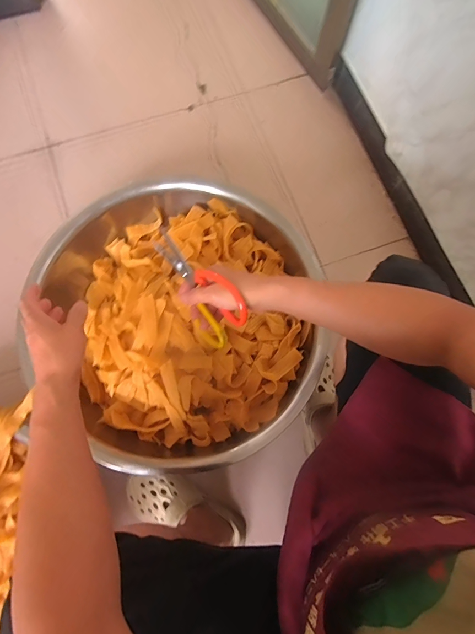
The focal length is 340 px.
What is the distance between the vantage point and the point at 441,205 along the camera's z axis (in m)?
0.767

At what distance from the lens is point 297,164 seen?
0.970 metres

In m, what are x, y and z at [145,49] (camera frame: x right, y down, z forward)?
(-0.290, -0.845, 1.079)

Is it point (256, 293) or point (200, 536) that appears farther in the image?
point (200, 536)

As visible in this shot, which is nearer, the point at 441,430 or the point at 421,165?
the point at 441,430

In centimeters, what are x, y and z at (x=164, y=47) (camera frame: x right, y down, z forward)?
(-23.1, -85.0, 107.6)

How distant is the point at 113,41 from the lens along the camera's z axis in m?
1.090

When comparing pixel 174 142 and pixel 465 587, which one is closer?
pixel 465 587

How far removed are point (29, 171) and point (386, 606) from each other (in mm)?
1146

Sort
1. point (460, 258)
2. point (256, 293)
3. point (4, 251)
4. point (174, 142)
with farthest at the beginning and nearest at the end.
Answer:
point (174, 142) → point (4, 251) → point (460, 258) → point (256, 293)

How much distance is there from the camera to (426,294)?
1.295 ft

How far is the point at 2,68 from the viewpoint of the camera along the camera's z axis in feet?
3.410

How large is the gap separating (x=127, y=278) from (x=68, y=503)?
1.599ft

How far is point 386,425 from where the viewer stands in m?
0.492

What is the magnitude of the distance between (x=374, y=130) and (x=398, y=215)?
23.0 cm

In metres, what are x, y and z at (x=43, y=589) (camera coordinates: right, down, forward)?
(-0.150, 0.211, 0.264)

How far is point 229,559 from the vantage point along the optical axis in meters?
0.484

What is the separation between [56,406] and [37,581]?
151 millimetres

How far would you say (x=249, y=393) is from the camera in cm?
67.6

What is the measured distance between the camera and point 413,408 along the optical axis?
1.569ft

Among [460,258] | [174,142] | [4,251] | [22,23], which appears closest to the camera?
[460,258]

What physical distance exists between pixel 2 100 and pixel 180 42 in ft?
1.861

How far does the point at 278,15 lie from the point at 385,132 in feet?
1.829
